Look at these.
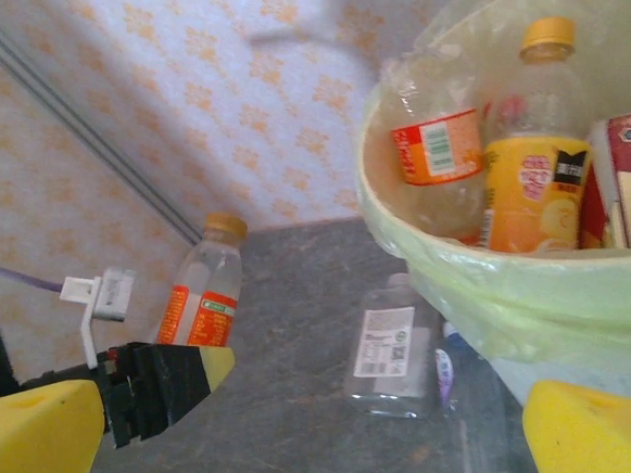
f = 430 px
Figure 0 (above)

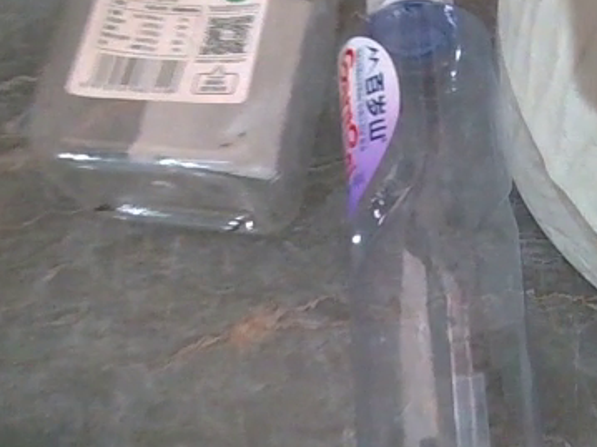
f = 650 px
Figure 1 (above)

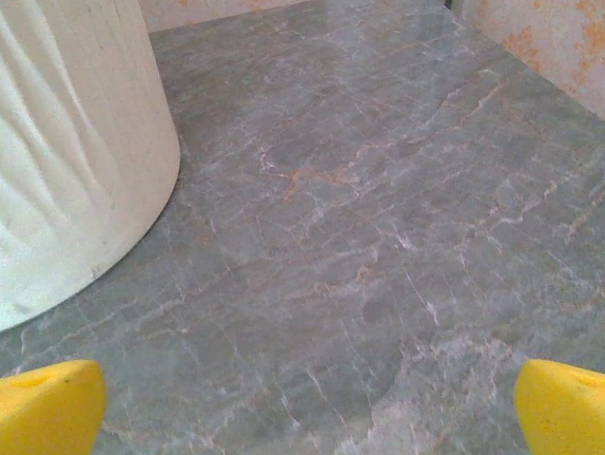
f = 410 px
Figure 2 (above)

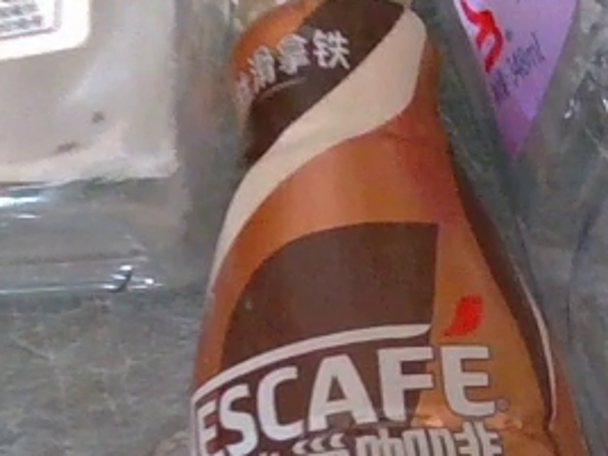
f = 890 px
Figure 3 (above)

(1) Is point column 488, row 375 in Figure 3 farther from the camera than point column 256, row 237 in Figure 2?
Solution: no
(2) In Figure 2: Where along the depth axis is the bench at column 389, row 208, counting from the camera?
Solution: 23.2 cm
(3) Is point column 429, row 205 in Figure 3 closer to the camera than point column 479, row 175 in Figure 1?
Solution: yes
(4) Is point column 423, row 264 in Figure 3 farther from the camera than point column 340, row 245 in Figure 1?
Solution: no
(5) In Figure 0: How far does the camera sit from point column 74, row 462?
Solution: 8.3 cm
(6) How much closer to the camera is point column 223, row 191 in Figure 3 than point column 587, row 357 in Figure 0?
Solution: 2.7 cm
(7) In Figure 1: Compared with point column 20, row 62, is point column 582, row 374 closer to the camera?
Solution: yes
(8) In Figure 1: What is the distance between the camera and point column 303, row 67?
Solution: 21.7 cm
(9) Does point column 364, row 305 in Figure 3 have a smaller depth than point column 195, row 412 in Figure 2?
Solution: yes
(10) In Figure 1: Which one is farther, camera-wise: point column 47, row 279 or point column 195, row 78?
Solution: point column 47, row 279
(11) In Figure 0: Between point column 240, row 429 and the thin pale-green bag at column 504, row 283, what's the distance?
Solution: 47.8 cm
